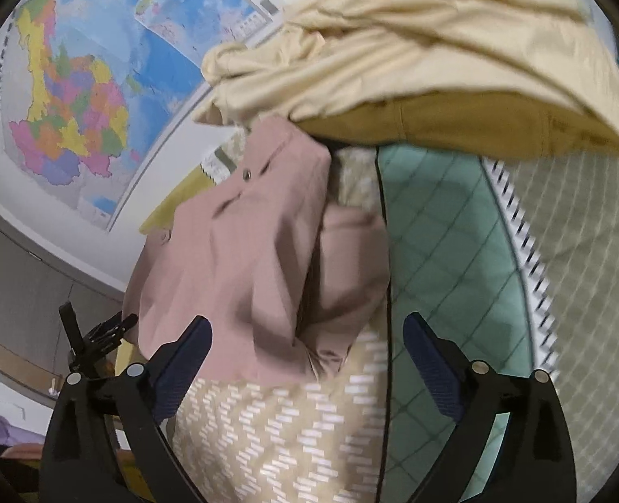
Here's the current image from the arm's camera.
The green quilted cloth @ (x=447, y=250) to the beige patterned cloth @ (x=289, y=441), how far?
[1] 91 mm
[2] 168 mm
Answer:
[2]
How much is the distance from the point at (x=342, y=146) to the point at (x=129, y=100)?
[1] 803 mm
[2] 190 mm
[3] 391 mm
Answer:
[3]
Is the camera closer to the point at (x=422, y=63) than to the point at (x=342, y=146)?
[1] Yes
[2] No
Answer:
[1]
How far into the scene is the beige patterned cloth @ (x=289, y=441), counting from the camera?
[1] 214 mm
[2] 91 mm
[3] 139 mm
Answer:
[3]
Depth reading at the point at (x=129, y=100)?
[1] 63 mm
[2] 137 mm
[3] 300 mm
Answer:
[3]
Quick one: depth of the green quilted cloth @ (x=447, y=250)?
[1] 77 mm
[2] 141 mm
Answer:
[2]
